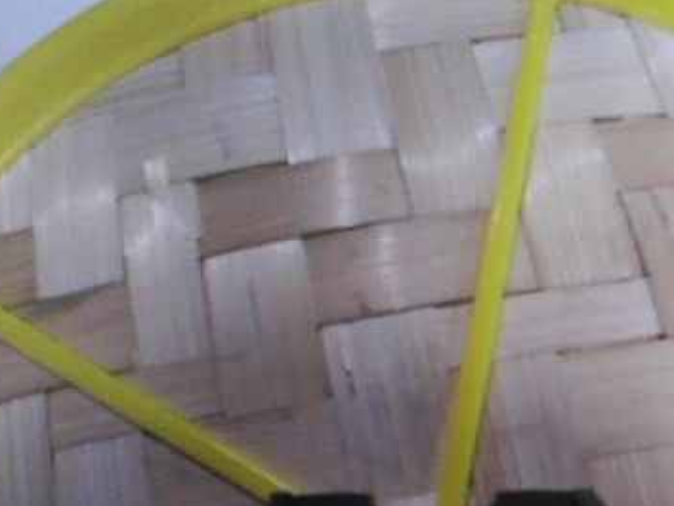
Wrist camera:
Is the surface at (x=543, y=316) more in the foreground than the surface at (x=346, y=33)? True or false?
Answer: true
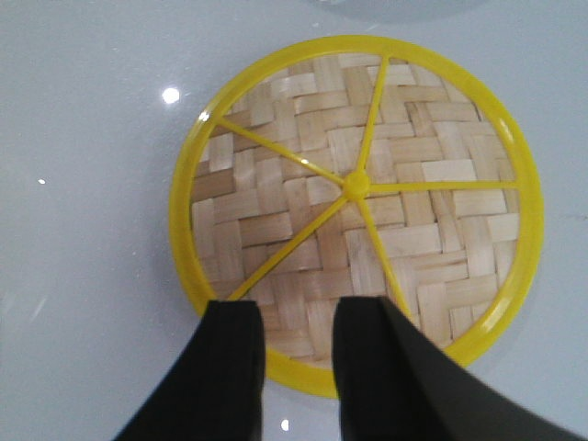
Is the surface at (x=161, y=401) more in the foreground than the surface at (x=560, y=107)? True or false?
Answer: true
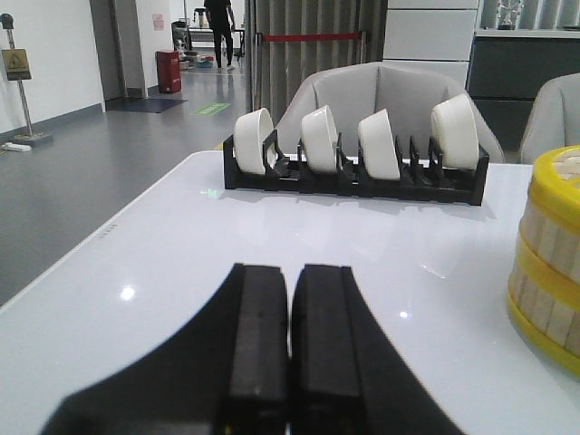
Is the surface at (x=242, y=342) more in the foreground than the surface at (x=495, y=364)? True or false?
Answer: true
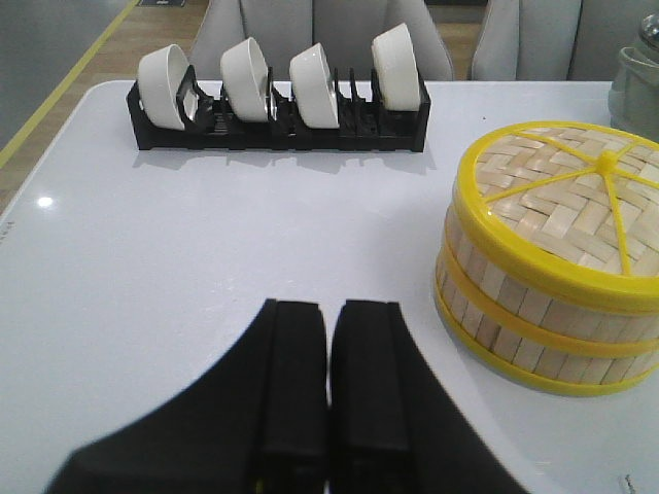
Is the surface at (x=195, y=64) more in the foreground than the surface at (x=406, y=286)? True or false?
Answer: false
